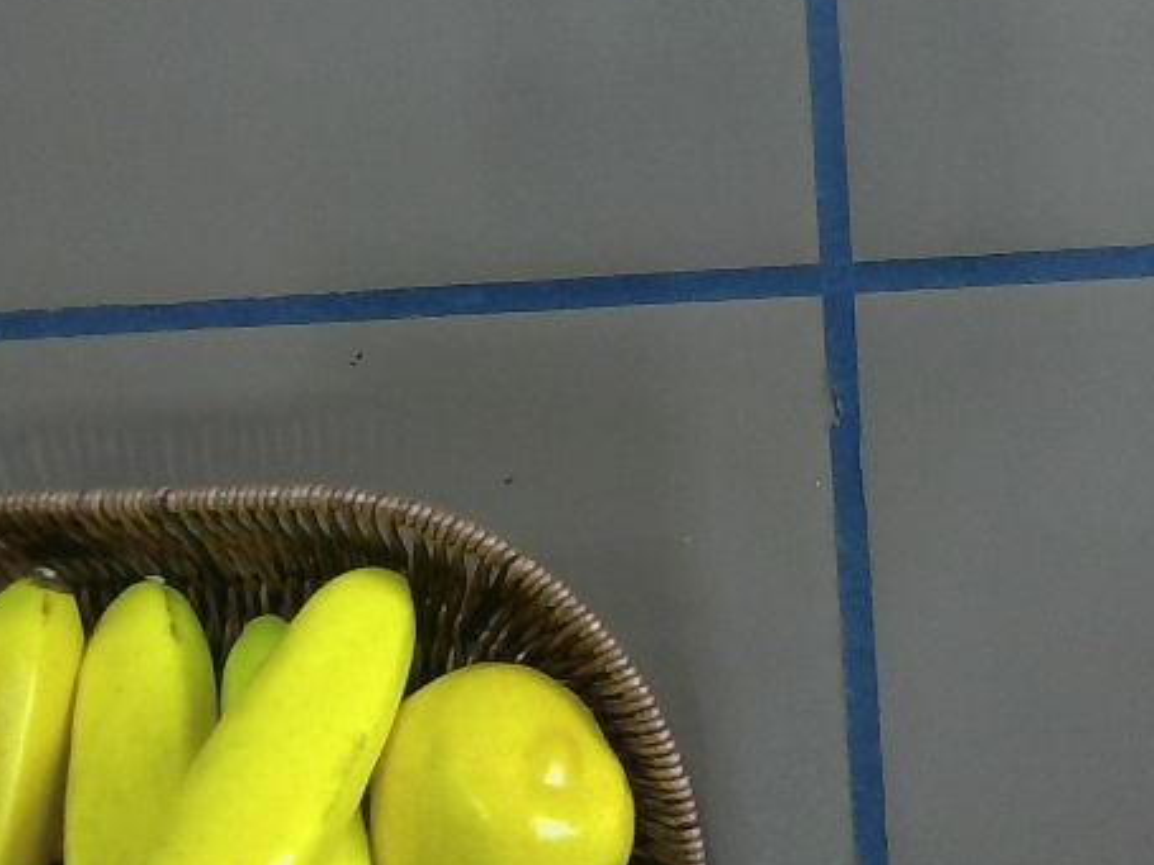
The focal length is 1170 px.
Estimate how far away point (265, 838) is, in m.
0.275
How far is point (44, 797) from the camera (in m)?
0.316
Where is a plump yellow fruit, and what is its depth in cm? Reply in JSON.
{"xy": [503, 782], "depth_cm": 30.7}
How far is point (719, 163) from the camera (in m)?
0.380
